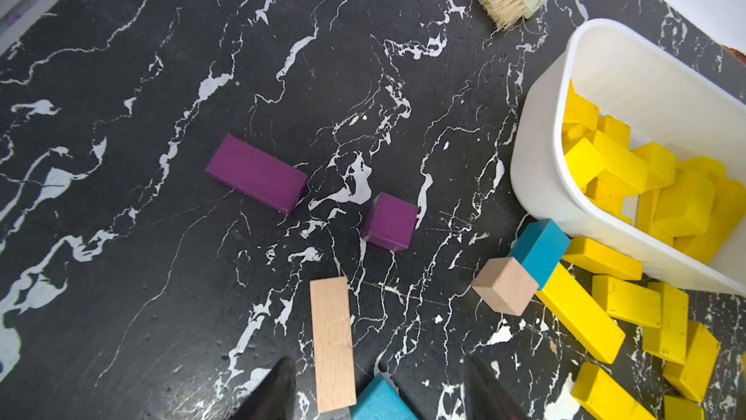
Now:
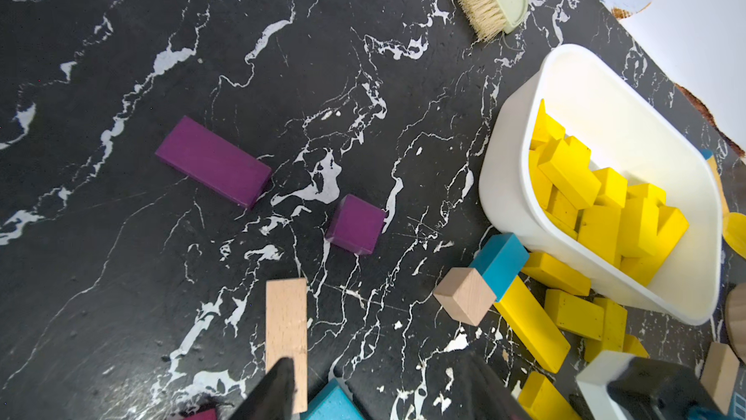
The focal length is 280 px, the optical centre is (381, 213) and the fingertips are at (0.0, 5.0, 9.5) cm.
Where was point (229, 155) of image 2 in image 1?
[268, 166]
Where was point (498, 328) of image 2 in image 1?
[543, 318]
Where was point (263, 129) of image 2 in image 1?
[296, 139]
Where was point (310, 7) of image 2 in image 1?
[331, 21]
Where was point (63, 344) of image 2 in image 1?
[139, 345]
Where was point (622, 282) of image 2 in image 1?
[680, 262]
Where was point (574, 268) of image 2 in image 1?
[623, 251]
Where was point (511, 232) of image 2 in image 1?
[549, 218]
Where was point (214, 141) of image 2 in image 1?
[255, 154]
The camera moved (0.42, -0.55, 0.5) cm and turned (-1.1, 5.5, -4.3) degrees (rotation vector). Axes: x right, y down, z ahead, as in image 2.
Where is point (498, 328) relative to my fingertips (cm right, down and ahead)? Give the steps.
Match in image 1: (543, 318)
Lens distortion: small, but non-square pixels can throw off triangulation
Depth by eye ≈ 24.3 cm
Right of the camera ≈ 10.2 cm
Down from the camera ≈ 9.3 cm
Offset = (right, down, depth) − fingertips = (10.2, 9.3, 24.3) − (0.0, 5.0, 9.5) = (10.2, 4.3, 14.8) cm
Between the fingers? no
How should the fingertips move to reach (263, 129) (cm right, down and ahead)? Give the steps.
Match in image 1: (296, 139)
Lens distortion: small
With the camera's turn undone = (296, 139) rotated by (1.1, -5.5, 4.3) degrees = (271, 123)
Disparity in x = 271 − 263 = 8 px, too small to triangulate
Depth by eye ≈ 20.0 cm
Right of the camera ≈ -8.4 cm
Down from the camera ≈ -5.7 cm
Offset = (right, down, depth) − fingertips = (-8.4, -5.7, 20.0) − (0.0, 5.0, 9.5) = (-8.4, -10.7, 10.5) cm
Between the fingers? no
